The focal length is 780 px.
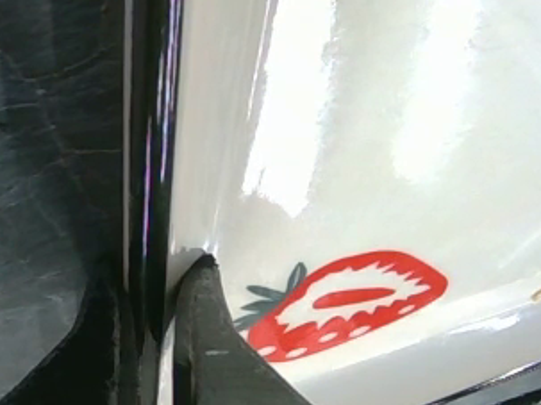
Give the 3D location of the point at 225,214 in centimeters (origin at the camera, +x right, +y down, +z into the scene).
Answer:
(-0.9, 0.2, 14.6)

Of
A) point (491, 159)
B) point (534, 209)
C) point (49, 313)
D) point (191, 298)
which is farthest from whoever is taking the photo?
point (534, 209)

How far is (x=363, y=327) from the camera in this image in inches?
8.46

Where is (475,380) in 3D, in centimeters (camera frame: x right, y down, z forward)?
(7.5, 6.7, 30.2)

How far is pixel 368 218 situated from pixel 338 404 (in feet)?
0.34

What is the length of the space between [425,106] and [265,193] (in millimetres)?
33

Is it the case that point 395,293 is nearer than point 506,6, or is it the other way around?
point 506,6

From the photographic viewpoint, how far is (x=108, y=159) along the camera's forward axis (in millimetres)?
123

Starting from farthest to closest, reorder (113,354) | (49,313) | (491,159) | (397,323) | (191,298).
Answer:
(397,323) > (491,159) > (49,313) > (191,298) > (113,354)

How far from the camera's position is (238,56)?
0.375ft

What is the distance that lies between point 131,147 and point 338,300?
91 millimetres

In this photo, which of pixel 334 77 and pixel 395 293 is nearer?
pixel 334 77

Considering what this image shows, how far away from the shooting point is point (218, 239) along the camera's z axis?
0.495 ft

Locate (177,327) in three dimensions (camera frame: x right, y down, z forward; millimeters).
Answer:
(-13, 18, 109)

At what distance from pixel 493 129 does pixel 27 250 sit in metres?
0.10

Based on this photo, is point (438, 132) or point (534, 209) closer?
point (438, 132)

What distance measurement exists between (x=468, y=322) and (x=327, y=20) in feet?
0.51

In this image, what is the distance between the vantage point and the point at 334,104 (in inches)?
5.31

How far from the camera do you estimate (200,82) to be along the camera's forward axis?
0.376 ft

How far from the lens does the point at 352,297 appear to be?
19.6 centimetres

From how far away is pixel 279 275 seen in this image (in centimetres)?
17.2

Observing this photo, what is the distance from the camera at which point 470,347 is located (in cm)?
26.8

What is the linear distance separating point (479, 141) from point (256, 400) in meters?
0.10
